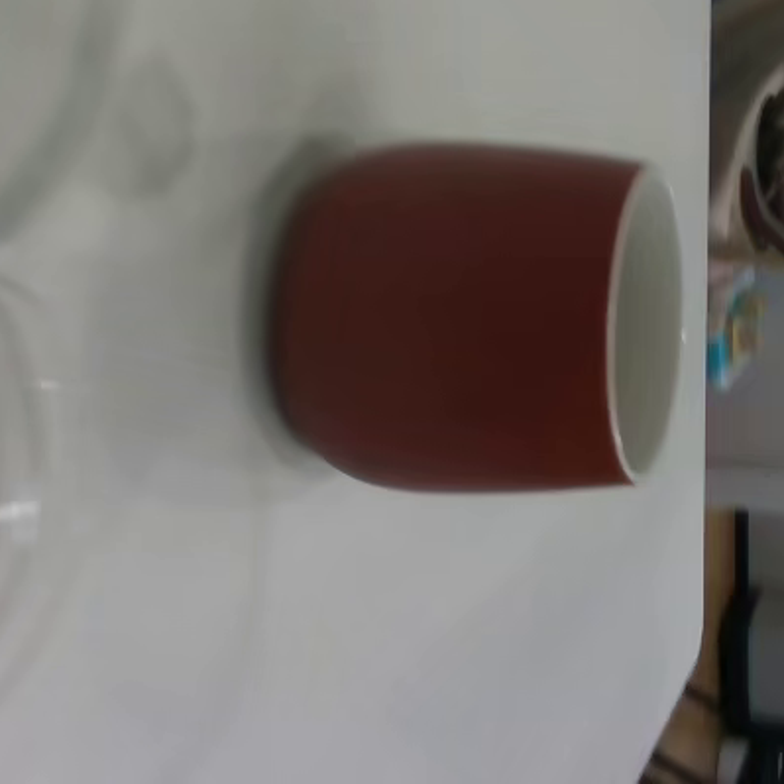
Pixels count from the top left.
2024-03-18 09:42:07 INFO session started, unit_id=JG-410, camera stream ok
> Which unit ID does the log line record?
The log line records the unit ID JG-410.
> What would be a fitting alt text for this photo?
A dark red cup with a pale interior on a white table, seen sideways.
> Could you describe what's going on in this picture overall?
A dark red cup with a pale interior stands on a white surface, and the whole view is turned sideways. Something clear and shiny shows at the left edge, while blurry household items and a patch of wood-coloured floor appear beyond the surface on the right. The picture is somewhat blurry.
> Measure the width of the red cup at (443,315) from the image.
10.8 centimetres.
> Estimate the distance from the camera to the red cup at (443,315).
27.5 centimetres.
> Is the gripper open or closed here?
I can't tell, because no gripper fingers or jaws are clearly visible in the photo.
